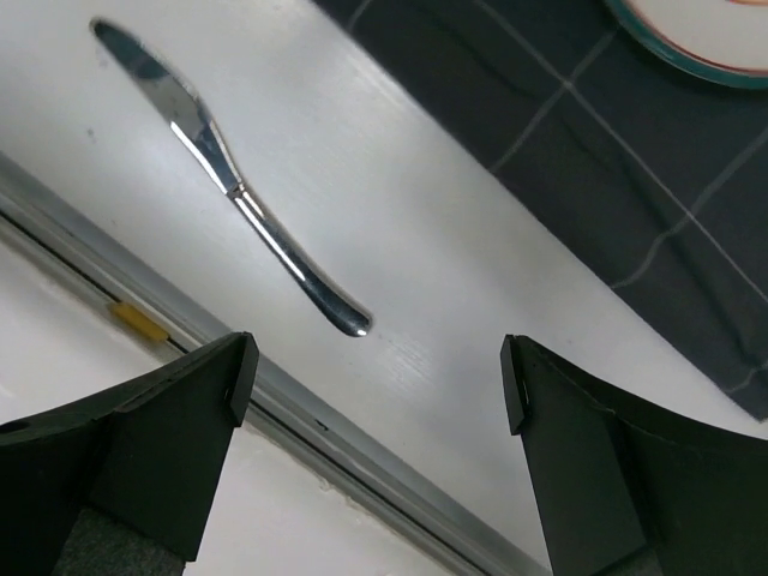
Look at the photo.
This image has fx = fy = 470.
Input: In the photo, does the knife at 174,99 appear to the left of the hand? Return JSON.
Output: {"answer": true}
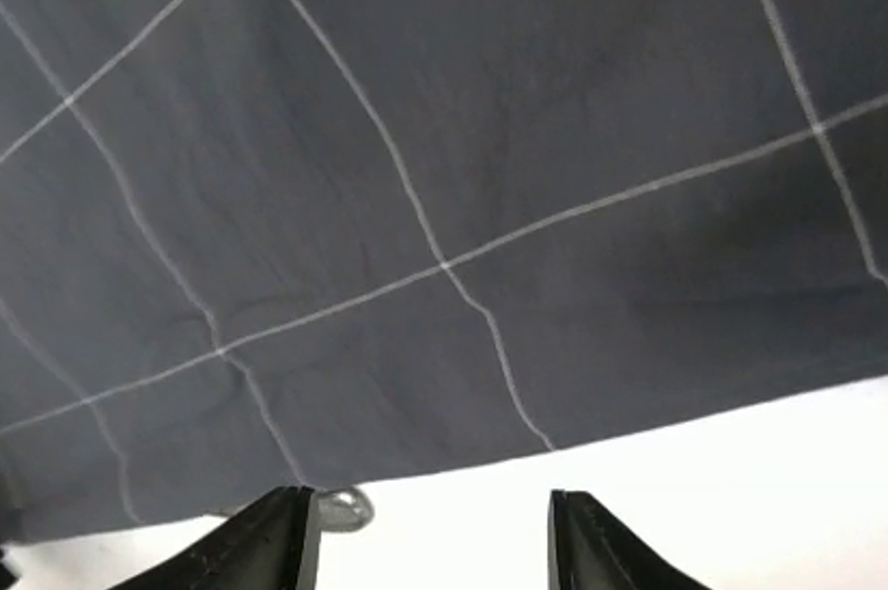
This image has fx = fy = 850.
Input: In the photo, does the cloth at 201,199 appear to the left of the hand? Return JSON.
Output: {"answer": true}
